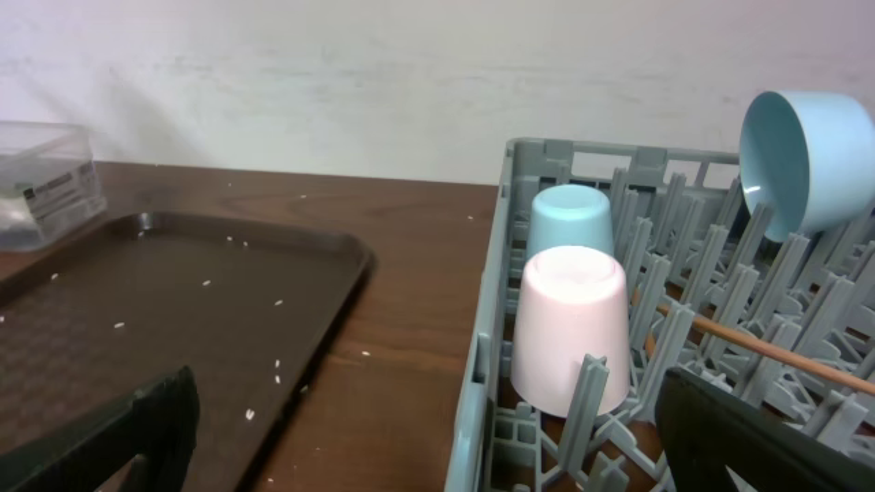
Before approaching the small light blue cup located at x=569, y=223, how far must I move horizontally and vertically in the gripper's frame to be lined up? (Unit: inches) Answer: right 3.6 in, down 1.7 in
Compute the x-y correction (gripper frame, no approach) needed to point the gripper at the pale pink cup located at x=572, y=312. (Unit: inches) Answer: right 2.8 in, down 2.3 in
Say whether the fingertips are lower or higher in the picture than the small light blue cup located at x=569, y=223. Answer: lower
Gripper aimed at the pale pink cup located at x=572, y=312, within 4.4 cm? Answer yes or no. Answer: no
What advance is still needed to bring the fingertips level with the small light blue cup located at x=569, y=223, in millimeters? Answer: 213 mm
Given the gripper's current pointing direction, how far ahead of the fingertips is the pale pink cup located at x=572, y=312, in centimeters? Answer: 12.6 cm
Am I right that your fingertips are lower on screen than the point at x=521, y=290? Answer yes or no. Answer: yes
